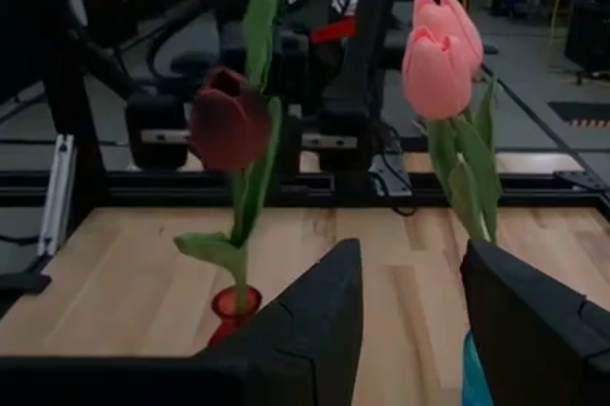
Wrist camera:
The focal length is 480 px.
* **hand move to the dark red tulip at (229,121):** Left 6.4 cm, up 1.1 cm and forward 8.1 cm.
